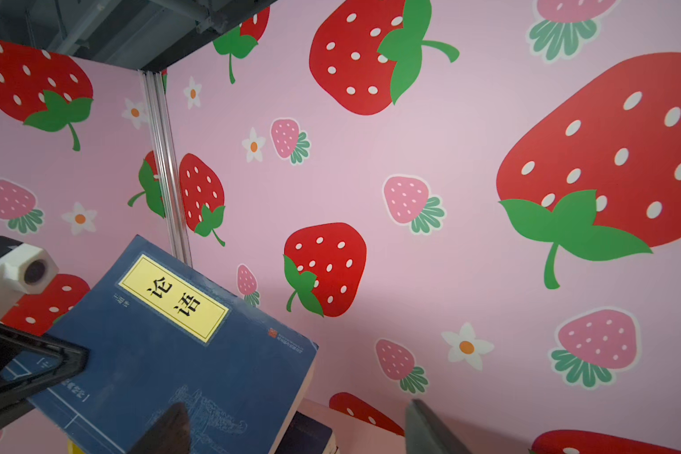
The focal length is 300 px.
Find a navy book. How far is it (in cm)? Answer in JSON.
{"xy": [178, 341], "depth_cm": 22.8}
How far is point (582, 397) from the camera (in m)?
0.36
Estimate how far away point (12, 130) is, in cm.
53.8
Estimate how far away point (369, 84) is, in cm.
44.4
